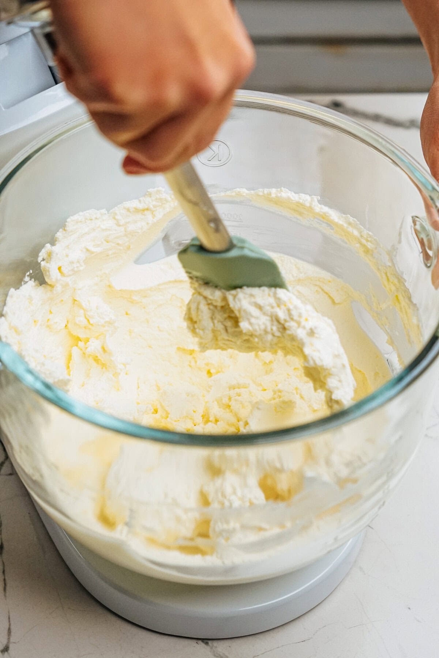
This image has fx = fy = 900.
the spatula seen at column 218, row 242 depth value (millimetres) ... 488
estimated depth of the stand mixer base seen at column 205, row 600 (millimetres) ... 492
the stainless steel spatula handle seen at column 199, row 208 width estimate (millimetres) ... 15
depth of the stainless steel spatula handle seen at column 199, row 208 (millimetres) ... 465
